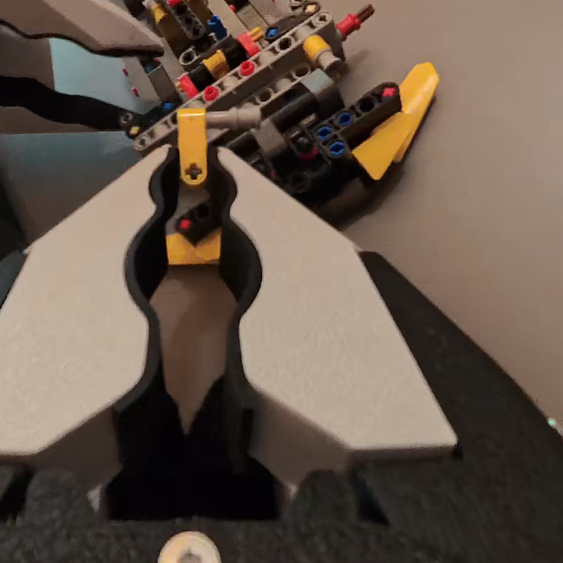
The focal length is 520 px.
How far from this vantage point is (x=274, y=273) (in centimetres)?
9.2

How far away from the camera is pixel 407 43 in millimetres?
200

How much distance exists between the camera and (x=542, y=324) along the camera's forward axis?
0.16 meters

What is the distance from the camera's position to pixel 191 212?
178 millimetres

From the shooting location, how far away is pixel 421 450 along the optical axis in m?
0.07

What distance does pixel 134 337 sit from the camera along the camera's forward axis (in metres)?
0.08

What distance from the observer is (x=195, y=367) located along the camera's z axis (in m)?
0.19

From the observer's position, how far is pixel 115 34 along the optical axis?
0.17m
